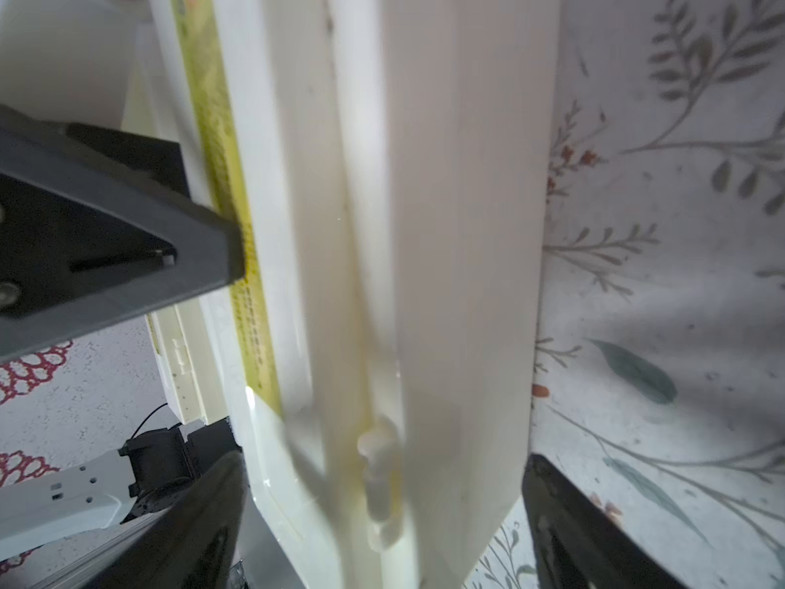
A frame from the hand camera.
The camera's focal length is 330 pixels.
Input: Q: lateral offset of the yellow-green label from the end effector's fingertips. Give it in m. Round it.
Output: 0.05m to the left.
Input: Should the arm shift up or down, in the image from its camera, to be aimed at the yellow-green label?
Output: Up.
